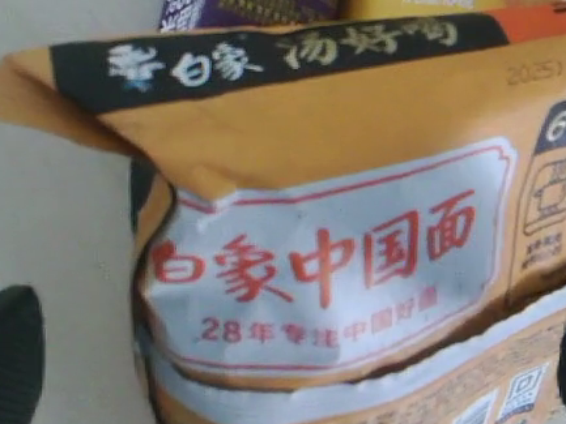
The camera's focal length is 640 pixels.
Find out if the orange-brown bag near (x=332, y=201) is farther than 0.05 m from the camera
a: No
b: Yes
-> b
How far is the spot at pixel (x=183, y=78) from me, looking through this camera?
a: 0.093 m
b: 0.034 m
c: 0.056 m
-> a
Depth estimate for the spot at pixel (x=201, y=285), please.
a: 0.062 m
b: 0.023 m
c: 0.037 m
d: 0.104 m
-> d
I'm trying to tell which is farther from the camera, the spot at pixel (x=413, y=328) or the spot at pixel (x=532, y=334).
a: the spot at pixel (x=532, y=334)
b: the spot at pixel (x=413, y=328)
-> a
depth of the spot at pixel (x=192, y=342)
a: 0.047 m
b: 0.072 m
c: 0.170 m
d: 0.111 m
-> d
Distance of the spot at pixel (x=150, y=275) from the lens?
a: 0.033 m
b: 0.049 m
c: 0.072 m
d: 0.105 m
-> d
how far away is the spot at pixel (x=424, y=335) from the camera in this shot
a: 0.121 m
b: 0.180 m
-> a
